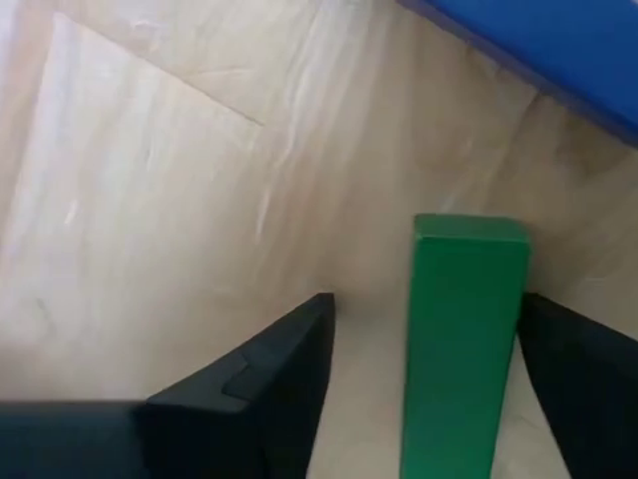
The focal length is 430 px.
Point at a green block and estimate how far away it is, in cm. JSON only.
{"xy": [464, 319], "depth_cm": 9.3}
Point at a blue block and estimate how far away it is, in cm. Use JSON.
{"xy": [593, 60], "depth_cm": 6.5}
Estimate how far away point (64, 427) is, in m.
0.034
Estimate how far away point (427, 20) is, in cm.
8.4
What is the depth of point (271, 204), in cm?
10.1
